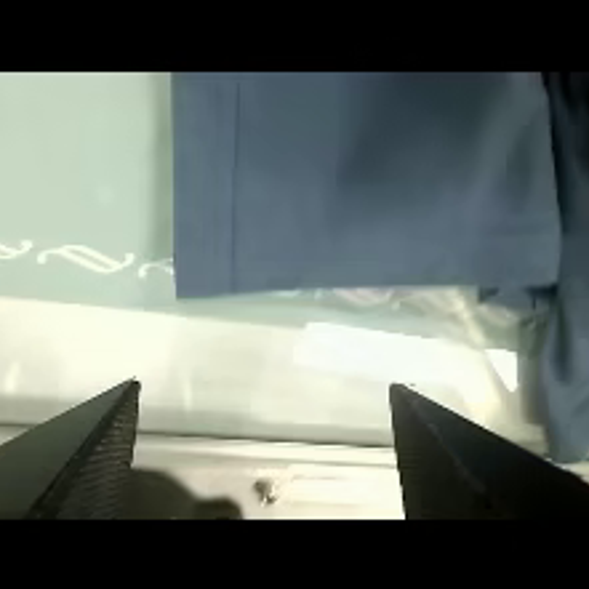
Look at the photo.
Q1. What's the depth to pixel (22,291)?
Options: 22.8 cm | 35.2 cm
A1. 22.8 cm

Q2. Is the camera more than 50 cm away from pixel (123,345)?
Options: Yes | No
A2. No

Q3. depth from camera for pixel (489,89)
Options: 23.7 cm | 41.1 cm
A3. 23.7 cm

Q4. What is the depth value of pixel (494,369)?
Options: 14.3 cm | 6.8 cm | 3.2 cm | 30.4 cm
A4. 30.4 cm

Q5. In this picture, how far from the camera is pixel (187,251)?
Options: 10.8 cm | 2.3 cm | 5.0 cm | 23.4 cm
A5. 23.4 cm

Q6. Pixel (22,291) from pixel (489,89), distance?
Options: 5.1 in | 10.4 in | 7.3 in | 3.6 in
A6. 7.3 in

